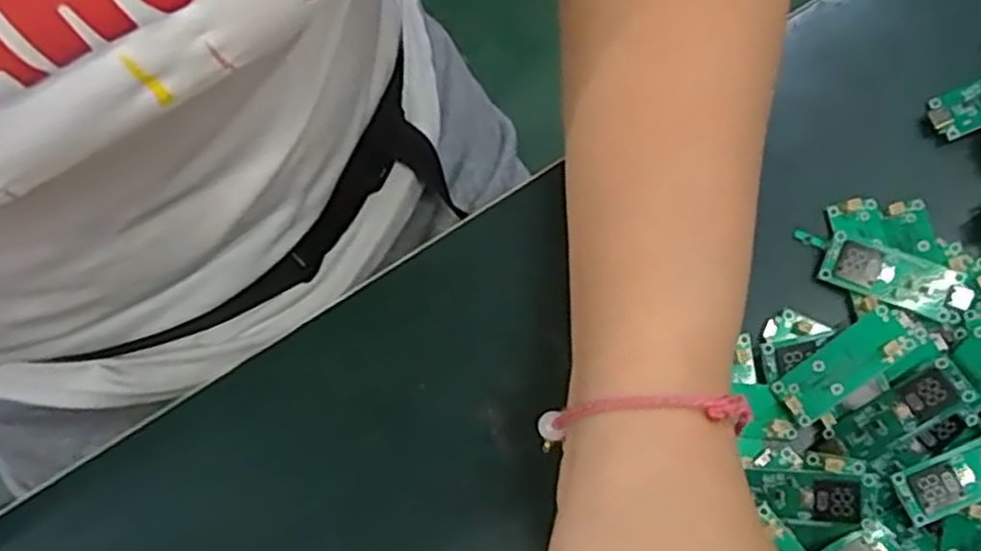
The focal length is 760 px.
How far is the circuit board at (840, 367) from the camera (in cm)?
26.0
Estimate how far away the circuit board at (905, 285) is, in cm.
26.9
